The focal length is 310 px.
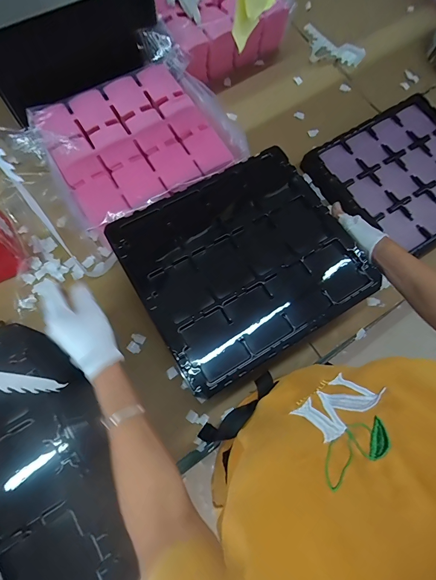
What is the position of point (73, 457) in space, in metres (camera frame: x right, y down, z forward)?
(-0.164, 0.190, 0.356)

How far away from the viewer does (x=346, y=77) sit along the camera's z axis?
679mm

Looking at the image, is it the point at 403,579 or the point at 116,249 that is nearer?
the point at 403,579

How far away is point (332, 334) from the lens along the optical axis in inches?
25.41

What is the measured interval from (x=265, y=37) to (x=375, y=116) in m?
0.29

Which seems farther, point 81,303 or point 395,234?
point 395,234

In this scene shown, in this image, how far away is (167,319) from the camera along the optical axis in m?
0.50

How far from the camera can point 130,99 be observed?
0.64 meters

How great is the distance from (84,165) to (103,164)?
0.117 ft

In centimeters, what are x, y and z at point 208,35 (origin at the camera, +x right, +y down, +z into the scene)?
(-1.8, -51.2, 63.3)

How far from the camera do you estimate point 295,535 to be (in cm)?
19.7

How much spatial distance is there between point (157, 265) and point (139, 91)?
384 mm

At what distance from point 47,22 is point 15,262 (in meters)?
0.43

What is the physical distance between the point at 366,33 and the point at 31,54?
2.387ft

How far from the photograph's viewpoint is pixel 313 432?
0.889 feet

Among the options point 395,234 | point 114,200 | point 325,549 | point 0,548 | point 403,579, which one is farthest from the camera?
point 395,234

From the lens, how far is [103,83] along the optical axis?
64.0 centimetres

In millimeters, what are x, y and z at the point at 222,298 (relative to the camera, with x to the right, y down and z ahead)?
(8, 13, 509)

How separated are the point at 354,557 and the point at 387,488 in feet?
0.14

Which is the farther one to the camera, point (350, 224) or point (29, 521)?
point (350, 224)

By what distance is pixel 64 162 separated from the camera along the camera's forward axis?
1.926ft

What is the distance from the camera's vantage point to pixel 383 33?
0.68 metres

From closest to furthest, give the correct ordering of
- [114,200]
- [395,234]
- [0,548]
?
[0,548], [114,200], [395,234]
